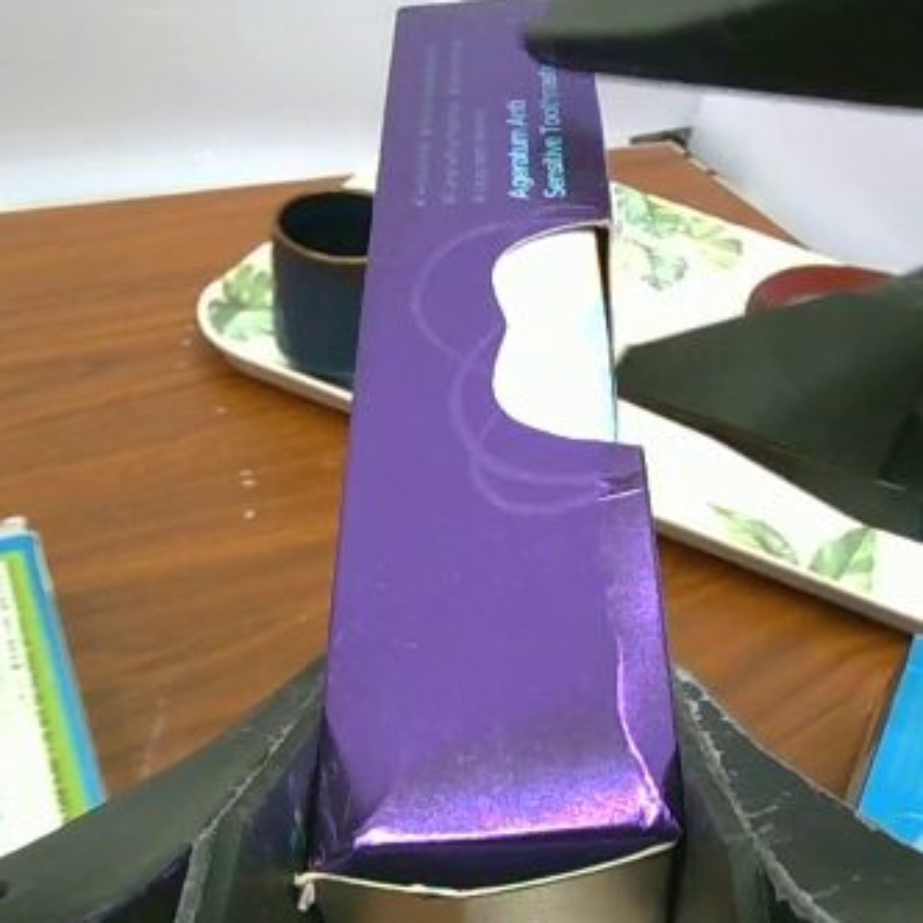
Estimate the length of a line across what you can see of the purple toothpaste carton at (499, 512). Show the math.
Real size ≈ 3.9 cm
Endpoints: (342, 497), (652, 528)
Apparent size = √((652 - 342)² + (528 - 497)²) = 312 px
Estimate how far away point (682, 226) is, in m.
0.71
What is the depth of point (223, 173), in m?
0.68
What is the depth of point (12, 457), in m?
0.45
